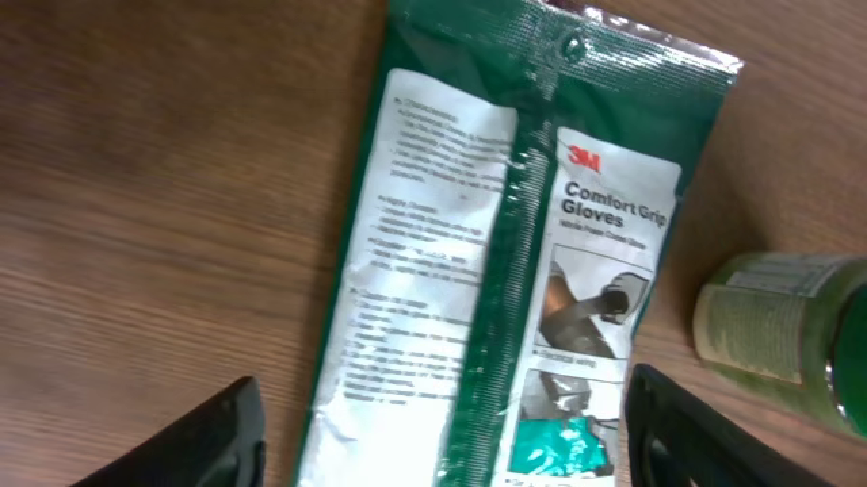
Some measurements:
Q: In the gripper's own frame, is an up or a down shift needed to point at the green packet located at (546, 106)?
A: Up.
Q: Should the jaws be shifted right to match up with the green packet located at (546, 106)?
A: Yep.
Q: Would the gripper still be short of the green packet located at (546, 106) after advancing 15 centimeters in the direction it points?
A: Nope.
